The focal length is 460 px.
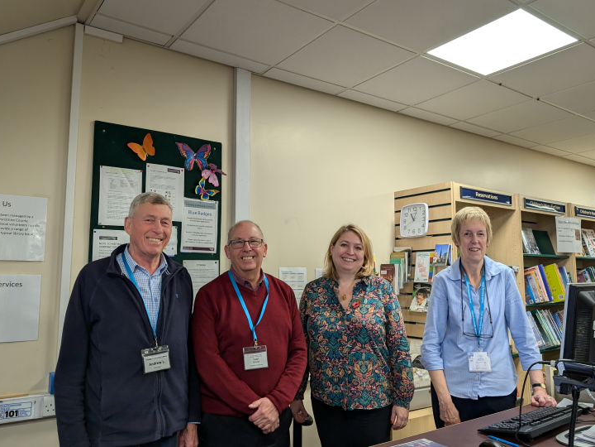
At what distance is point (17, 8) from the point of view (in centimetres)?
214

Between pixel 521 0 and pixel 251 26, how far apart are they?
57.6 inches

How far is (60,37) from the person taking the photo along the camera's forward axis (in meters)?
2.54

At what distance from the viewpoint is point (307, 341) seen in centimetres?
232

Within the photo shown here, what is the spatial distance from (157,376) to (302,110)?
2353 millimetres

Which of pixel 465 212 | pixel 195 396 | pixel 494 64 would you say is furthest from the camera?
pixel 494 64

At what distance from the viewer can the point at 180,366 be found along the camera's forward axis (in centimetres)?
186

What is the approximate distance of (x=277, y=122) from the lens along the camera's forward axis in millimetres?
3354

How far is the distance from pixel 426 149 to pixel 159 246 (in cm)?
312

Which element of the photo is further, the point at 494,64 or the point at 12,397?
the point at 494,64

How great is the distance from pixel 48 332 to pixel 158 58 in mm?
1740

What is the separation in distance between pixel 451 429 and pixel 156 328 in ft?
4.03

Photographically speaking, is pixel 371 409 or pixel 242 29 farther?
pixel 242 29

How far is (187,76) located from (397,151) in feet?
6.53

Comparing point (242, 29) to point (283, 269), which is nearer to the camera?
point (242, 29)

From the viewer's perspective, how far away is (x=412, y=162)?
4186 mm

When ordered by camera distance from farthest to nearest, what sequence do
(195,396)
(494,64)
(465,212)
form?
1. (494,64)
2. (465,212)
3. (195,396)

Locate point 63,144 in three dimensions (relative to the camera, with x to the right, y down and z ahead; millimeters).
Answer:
(-1296, -436, 2512)

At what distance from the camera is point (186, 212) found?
9.42ft

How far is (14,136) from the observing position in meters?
2.36

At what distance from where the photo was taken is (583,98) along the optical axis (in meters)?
3.75

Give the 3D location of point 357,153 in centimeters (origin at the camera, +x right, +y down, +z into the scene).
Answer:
(50, -58, 381)

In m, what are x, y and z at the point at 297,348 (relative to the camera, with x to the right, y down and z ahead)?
(0.00, 0.57, 2.10)
